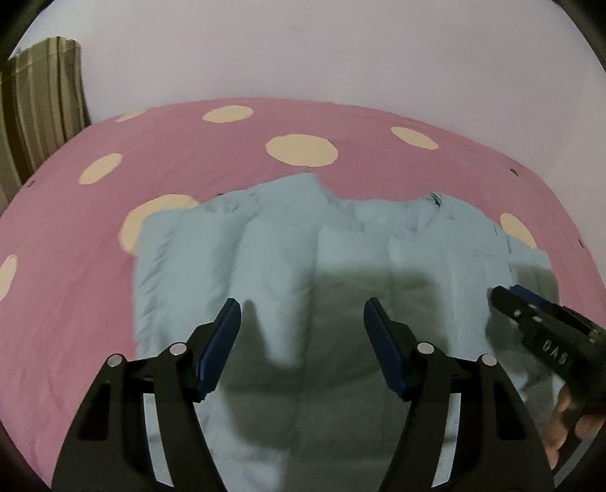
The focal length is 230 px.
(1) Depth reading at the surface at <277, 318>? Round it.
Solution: 13 centimeters
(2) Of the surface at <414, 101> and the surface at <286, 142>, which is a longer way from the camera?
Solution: the surface at <414, 101>
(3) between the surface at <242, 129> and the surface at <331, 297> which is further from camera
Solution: the surface at <242, 129>
